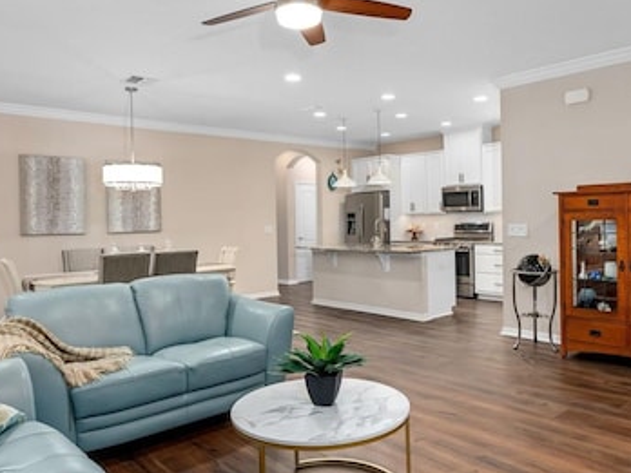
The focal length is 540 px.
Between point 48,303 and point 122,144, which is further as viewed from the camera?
point 122,144

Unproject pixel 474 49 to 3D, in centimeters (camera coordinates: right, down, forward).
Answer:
(134, -157, 437)

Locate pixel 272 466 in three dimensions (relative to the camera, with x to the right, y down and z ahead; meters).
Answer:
(-0.21, 1.19, 2.82)

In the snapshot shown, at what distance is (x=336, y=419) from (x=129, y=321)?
5.88 ft

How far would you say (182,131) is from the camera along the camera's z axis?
7771mm

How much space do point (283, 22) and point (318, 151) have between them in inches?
262

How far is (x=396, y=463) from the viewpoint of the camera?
2.79 m

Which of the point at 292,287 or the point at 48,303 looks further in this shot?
the point at 292,287

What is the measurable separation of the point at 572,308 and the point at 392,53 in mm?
2671

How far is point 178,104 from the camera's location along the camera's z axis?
645 centimetres

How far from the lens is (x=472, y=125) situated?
26.2 ft

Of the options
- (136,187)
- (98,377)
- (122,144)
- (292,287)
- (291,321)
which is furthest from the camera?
(292,287)

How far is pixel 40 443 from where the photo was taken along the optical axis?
2026 mm

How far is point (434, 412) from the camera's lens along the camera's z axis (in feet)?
11.3

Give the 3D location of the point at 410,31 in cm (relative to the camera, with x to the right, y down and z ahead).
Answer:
(73, -155, 397)

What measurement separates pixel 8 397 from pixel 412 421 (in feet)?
7.05

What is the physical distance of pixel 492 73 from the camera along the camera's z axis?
5051 mm

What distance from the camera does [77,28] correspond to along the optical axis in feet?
12.8

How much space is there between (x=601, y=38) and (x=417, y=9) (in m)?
1.64

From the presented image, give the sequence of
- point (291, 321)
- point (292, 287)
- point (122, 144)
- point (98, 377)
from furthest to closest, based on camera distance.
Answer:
point (292, 287) > point (122, 144) > point (291, 321) > point (98, 377)

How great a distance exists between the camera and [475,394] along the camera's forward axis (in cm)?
375

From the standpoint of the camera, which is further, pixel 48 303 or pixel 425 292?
pixel 425 292

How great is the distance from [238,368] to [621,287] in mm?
3045
